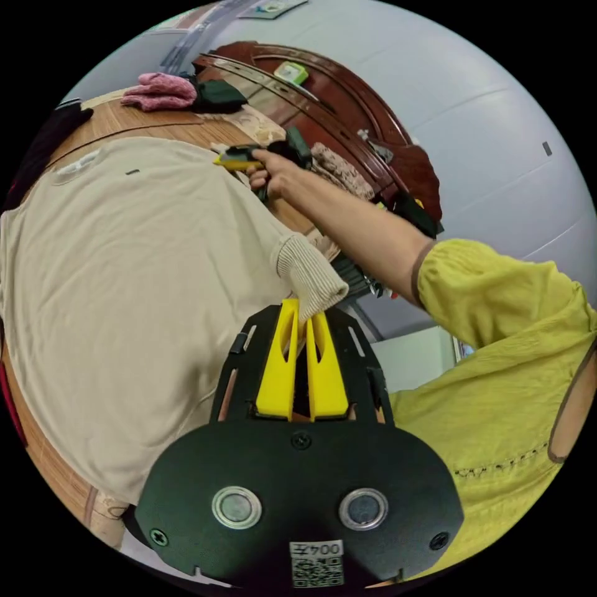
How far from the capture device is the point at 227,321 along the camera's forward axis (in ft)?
1.109

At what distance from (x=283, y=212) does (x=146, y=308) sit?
0.549m

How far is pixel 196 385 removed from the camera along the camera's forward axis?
0.853ft

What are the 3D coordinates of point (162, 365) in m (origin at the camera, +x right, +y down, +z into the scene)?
(-0.232, 0.103, 0.230)

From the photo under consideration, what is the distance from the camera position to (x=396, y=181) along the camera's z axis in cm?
95.1

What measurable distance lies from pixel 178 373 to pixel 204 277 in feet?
0.649

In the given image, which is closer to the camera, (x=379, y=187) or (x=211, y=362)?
(x=211, y=362)

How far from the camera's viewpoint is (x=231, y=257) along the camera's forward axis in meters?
0.390

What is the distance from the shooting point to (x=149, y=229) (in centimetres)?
27.7

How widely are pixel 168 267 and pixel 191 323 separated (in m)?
0.126

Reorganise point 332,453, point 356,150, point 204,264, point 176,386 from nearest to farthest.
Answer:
point 332,453, point 176,386, point 204,264, point 356,150

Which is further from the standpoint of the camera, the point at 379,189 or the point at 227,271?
the point at 379,189

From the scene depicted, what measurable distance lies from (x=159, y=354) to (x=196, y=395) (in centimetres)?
9.6

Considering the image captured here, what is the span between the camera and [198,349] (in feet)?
0.923

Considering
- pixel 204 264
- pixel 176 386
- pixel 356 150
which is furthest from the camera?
pixel 356 150

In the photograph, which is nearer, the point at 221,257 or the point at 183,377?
the point at 183,377

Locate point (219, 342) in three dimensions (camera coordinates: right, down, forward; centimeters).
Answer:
(-15.6, 7.5, 31.4)

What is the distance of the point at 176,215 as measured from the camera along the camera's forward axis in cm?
32.7

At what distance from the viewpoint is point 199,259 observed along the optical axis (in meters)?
0.338

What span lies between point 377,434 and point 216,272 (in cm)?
39.1

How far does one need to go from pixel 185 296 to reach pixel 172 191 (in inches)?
12.06

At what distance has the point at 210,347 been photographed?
29.8cm

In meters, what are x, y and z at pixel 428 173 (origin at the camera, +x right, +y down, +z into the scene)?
(0.968, -0.985, 0.888)
